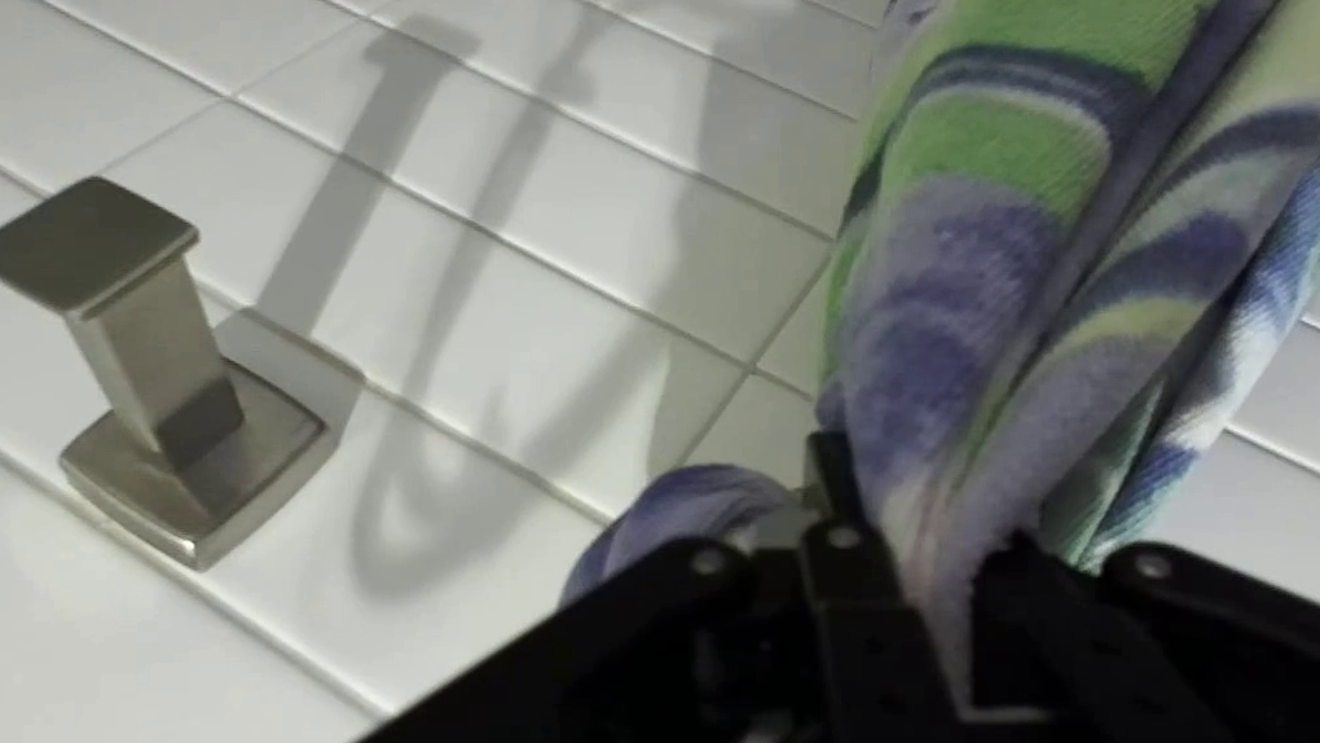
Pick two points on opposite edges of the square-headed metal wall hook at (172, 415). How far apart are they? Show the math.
Real size: about 9.4 cm
Edges: (34, 207), (250, 532)
Size in the image = sqrt((250 - 34)^2 + (532 - 207)^2) = 390 px
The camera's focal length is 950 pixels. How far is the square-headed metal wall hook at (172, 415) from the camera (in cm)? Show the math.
Distance = focal length * real size / size in the image = 950 * 9.4 / 390 = 22.9 cm
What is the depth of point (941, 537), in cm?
13.2
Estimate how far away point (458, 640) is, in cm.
24.5
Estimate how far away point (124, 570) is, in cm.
24.4
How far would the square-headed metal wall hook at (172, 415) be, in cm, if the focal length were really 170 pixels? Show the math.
Distance = focal length * real size / size in the image = 170 * 9.4 / 390 = 4.1 cm
